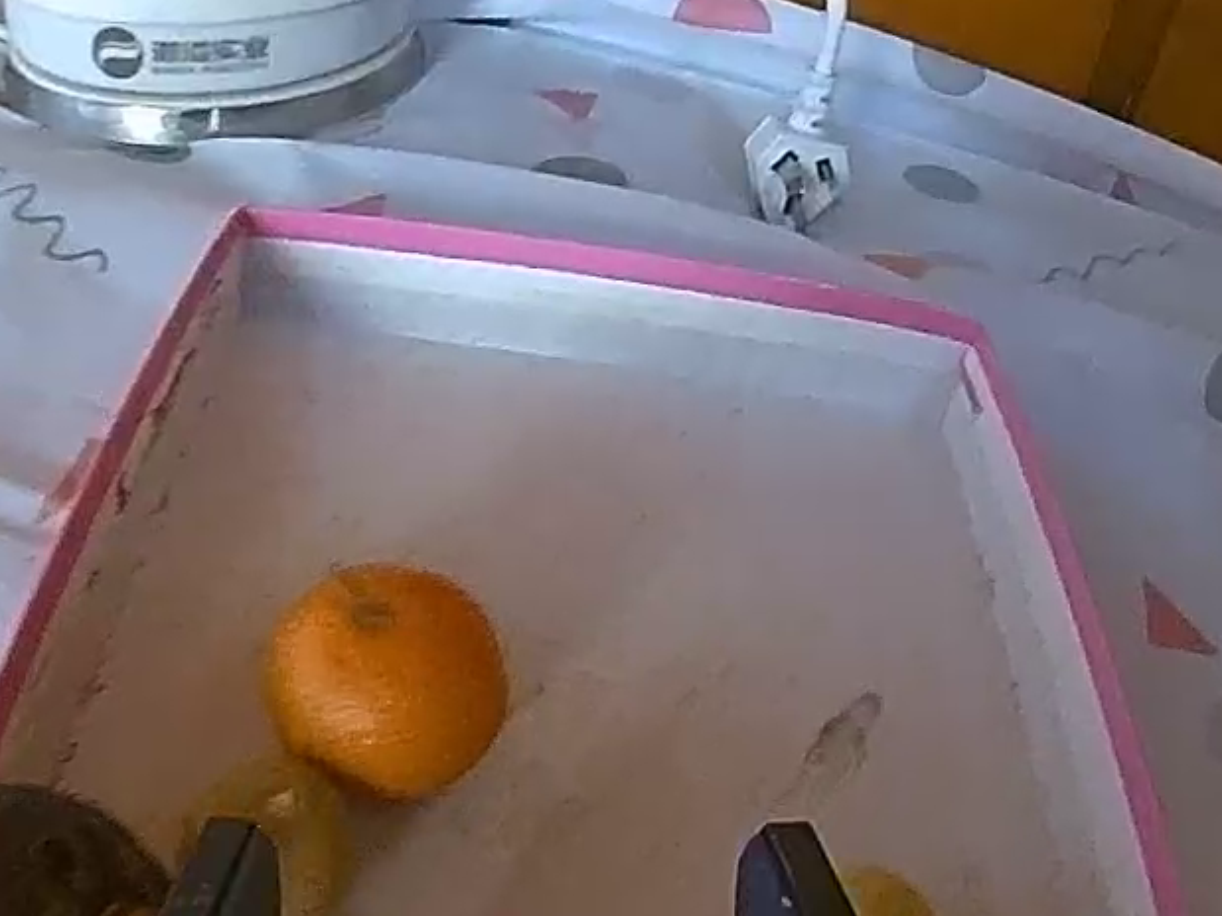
Prompt: Quick check: is the orange at pixel column 387, row 687 more than 7.1 cm wide?
A: No
B: Yes
Response: A

Prompt: For the orange at pixel column 387, row 687 to end up horizontally centred in the image, which way sideways does it need to move?
A: left
B: right
Response: B

